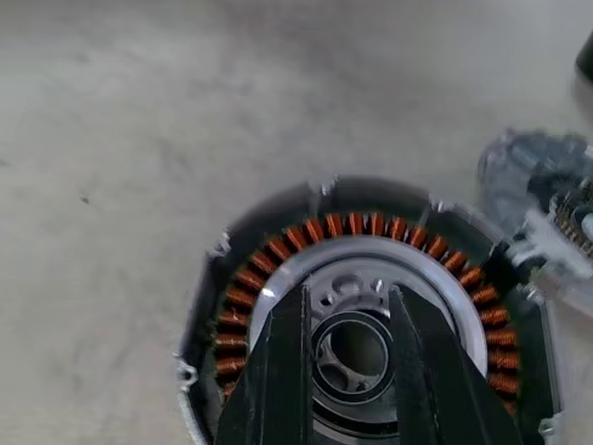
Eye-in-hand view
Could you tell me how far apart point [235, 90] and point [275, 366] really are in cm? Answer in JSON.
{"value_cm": 15.2}
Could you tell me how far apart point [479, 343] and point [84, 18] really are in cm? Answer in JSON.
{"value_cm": 22.3}
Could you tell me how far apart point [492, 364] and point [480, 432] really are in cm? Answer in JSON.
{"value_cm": 4.8}
